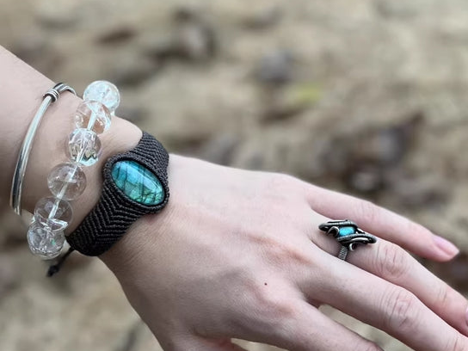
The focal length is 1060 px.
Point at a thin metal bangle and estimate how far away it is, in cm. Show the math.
Position in the image: (27, 144)
Edge pixels: (10, 204), (60, 82)
Size in the image = sqrt((60 - 10)**2 + (204 - 82)**2) = 132 px
Real size ~ 5.5 cm
Depth = focal length * real size / size in the image = 1060 * 5.5 / 132 = 44.2 cm
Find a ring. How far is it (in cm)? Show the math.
Position in the image: (347, 236)
Edge pixels: (320, 224), (374, 243)
Size in the image = sqrt((374 - 320)**2 + (243 - 224)**2) = 57 px
Real size ~ 2.4 cm
Depth = focal length * real size / size in the image = 1060 * 2.4 / 57 = 44.6 cm
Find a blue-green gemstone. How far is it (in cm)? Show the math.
Position in the image: (138, 182)
Edge pixels: (113, 165), (162, 201)
Size in the image = sqrt((162 - 113)**2 + (201 - 165)**2) = 61 px
Real size ~ 2.5 cm
Depth = focal length * real size / size in the image = 1060 * 2.5 / 61 = 43.4 cm
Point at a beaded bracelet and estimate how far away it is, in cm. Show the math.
Position in the image: (71, 170)
Edge pixels: (37, 255), (107, 83)
Size in the image = sqrt((107 - 37)**2 + (255 - 83)**2) = 186 px
Real size ~ 7.6 cm
Depth = focal length * real size / size in the image = 1060 * 7.6 / 186 = 43.3 cm
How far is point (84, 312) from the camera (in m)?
0.627
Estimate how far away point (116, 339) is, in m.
0.612
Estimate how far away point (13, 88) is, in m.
0.442
